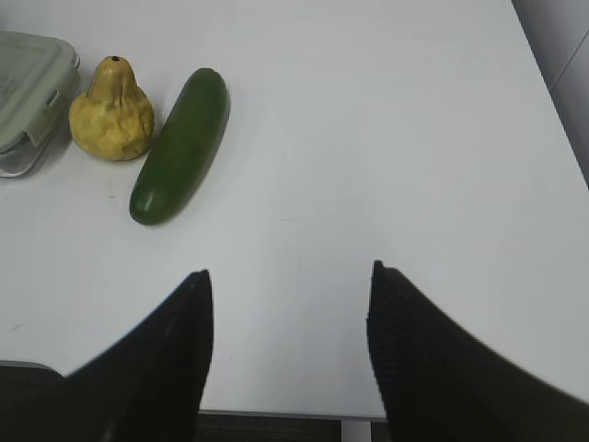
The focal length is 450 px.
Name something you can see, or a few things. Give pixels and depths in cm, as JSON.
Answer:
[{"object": "cucumber", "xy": [179, 145], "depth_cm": 38.4}, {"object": "lunch box", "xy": [28, 87], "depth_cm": 38.2}, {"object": "pear", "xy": [110, 110], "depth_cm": 37.5}]

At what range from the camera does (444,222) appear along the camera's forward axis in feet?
1.30

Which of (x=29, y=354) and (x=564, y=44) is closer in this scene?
(x=29, y=354)

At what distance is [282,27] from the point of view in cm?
54.3

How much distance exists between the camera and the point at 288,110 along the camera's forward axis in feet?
1.53

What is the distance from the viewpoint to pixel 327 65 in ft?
1.66

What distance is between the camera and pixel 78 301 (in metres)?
0.34

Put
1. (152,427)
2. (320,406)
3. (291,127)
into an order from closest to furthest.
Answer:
(152,427)
(320,406)
(291,127)

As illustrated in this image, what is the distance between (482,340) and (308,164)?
0.21 meters

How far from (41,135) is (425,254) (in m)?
0.34

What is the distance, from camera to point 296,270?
0.36 m

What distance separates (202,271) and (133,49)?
289 mm

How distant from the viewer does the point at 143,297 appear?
348mm

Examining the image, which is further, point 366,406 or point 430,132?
point 430,132

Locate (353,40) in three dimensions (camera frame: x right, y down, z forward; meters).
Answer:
(0.067, -0.193, 0.534)

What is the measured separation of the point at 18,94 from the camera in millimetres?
376

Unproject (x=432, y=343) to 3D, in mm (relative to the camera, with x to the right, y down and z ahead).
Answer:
(24, 25, 82)

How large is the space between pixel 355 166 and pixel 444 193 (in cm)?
8.4
